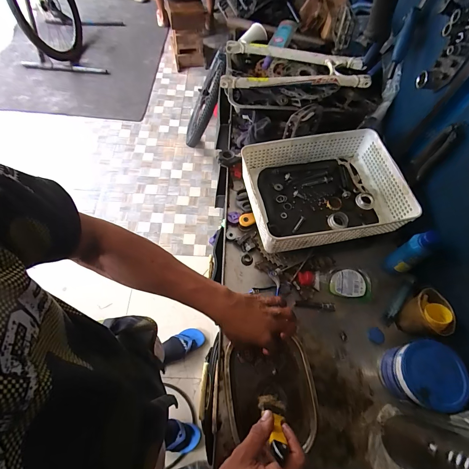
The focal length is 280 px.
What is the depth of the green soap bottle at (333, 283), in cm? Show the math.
Endpoints: (297, 283), (371, 283)
Physical size ≈ 15.8 cm
Size in the image = 371 - 297 = 74 px
Distance = focal length × physical size / size in the image = 280 × 15.8 / 74 = 59.8 cm
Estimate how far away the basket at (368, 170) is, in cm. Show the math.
Endpoints: (249, 203), (404, 178)
Physical size ≈ 35.6 cm
Size in the image = √((404 - 249)² + (203 - 178)²) = 157 px
Distance = focal length × physical size / size in the image = 280 × 35.6 / 157 = 63.5 cm
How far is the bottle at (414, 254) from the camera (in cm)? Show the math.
Endpoints: (388, 271), (436, 233)
Physical size ≈ 12.6 cm
Size in the image = √((436 - 388)² + (271 - 233)²) = 61 px
Distance = focal length × physical size / size in the image = 280 × 12.6 / 61 = 57.8 cm
